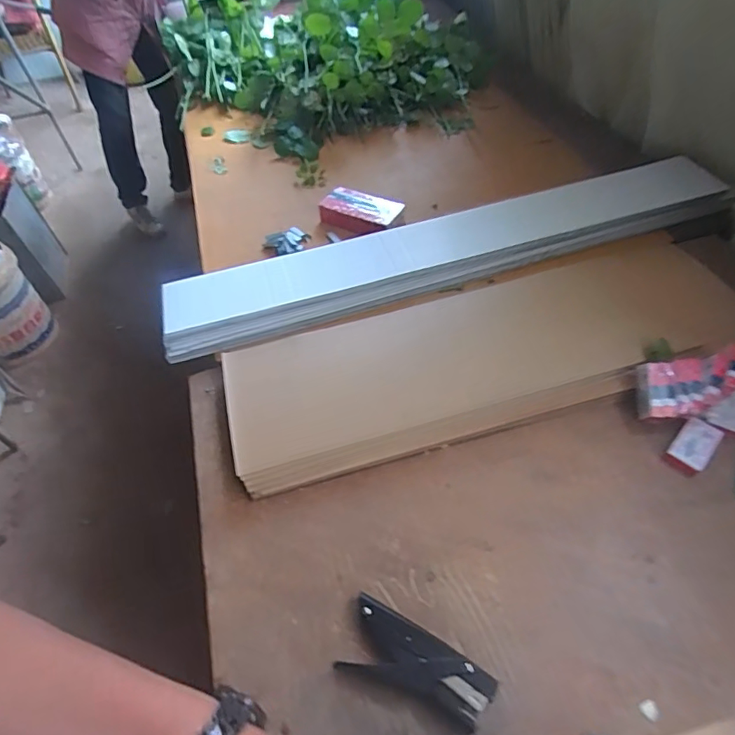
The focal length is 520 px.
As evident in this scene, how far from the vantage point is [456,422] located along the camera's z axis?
0.671 m

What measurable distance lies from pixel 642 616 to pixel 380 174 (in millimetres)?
889

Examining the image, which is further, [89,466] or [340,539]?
[89,466]

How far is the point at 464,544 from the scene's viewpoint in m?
0.600

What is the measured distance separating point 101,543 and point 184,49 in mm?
1342

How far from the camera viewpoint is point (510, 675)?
0.518 metres

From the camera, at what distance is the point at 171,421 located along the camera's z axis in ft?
5.155

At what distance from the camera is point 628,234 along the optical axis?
0.897 meters

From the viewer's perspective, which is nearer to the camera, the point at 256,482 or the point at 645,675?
the point at 645,675

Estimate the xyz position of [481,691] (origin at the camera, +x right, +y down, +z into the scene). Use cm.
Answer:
(10.6, 30.3, 49.6)

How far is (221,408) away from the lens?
0.734 meters

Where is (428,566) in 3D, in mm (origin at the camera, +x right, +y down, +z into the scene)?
(68, 223, 588)

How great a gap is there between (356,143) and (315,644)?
3.330ft

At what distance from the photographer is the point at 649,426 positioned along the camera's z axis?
0.665 m

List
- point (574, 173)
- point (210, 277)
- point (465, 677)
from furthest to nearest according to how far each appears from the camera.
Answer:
point (574, 173) → point (210, 277) → point (465, 677)

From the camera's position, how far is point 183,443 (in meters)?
1.533

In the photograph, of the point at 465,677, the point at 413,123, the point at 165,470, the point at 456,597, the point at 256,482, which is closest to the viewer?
the point at 465,677

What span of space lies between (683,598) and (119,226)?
7.488 feet

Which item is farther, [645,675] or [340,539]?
[340,539]

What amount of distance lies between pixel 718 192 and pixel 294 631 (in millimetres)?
965

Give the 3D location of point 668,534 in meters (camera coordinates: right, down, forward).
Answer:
(0.338, 0.187, 0.593)

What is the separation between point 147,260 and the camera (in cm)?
196.7

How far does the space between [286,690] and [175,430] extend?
45.83 inches
